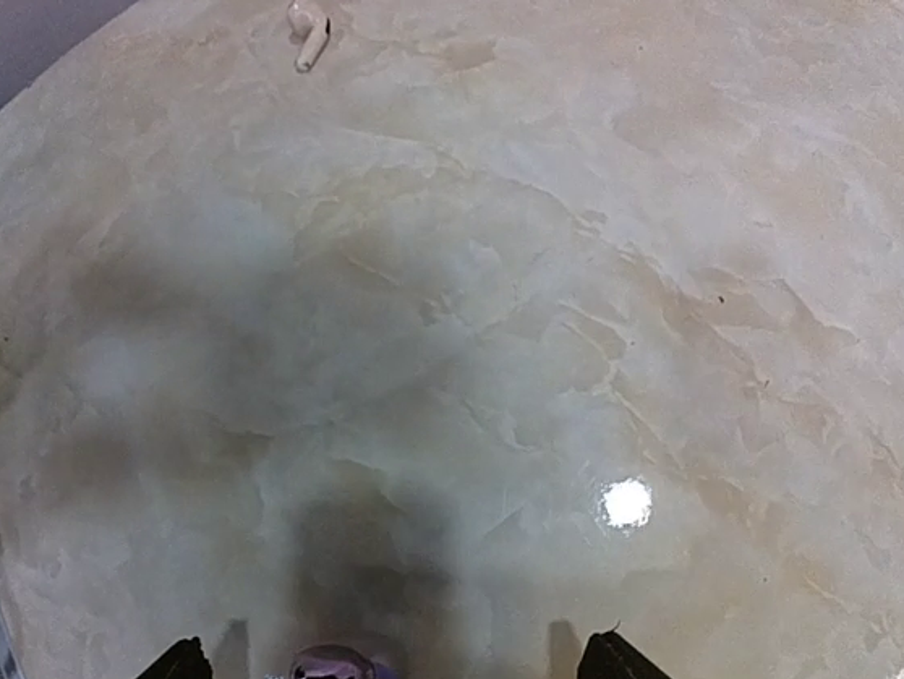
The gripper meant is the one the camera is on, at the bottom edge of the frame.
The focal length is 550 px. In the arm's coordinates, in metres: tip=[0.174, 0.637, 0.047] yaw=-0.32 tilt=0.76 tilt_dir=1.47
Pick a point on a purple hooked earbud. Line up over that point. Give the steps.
Purple hooked earbud: pixel (331, 673)
Going straight down, the gripper lands at: (421, 646)
Gap right in the picture ≈ -0.017 m
Gap up in the picture ≈ -0.005 m
Picture right, in the arm's axes = (cos(yaw), sin(yaw)) = (cos(-0.32), sin(-0.32)) = (0.949, -0.315)
Picture up, in the arm's axes = (-sin(yaw), cos(yaw)) = (0.315, 0.949)
Move = gap right · picture right + gap up · picture up = -0.017 · (0.949, -0.315) + (-0.005) · (0.315, 0.949) = (-0.018, 0.001) m
Goal = tip + move = (0.174, 0.637) + (-0.018, 0.001) = (0.156, 0.638) m
Length of the move = √((-0.018)² + 0.001²) = 0.018 m
Already lined up (within 0.02 m)? 0.018 < 0.02, so yes
